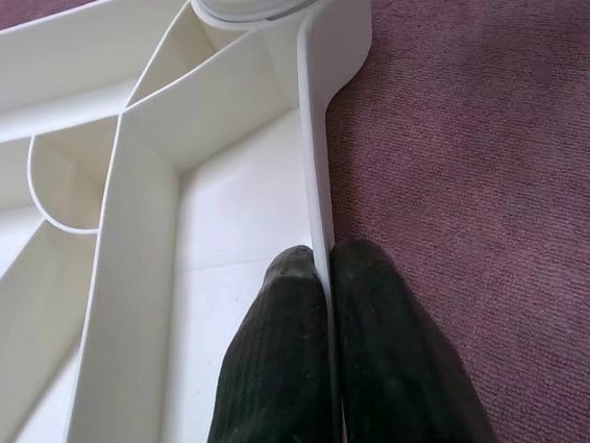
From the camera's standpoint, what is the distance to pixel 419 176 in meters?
0.128

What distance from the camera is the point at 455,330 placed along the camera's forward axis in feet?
0.350

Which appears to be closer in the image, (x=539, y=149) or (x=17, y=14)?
(x=539, y=149)

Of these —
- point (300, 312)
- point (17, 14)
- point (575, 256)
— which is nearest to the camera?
point (300, 312)

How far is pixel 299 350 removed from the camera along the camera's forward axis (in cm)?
6.0

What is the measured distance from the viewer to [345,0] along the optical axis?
0.118 metres

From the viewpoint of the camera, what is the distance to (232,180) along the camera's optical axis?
0.147 metres

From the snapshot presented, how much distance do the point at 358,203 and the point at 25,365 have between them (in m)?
0.122

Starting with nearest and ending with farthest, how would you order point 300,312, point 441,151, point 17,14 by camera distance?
point 300,312 < point 441,151 < point 17,14

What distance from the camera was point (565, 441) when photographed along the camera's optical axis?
0.091m

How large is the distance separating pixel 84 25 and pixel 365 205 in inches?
5.57

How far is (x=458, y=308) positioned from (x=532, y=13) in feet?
0.333

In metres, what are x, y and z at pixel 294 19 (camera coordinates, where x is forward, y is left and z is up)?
(0.118, 0.000, 0.056)

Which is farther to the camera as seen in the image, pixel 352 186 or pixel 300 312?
pixel 352 186

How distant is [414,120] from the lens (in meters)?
0.136

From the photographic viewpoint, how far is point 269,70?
0.434 ft

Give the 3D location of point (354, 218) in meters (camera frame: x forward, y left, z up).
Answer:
(0.129, -0.018, 0.001)

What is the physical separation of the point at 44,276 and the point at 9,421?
0.049 m

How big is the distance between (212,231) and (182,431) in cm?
6.1

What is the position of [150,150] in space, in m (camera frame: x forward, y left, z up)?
(0.146, 0.050, 0.024)

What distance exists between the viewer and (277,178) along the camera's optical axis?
0.456ft
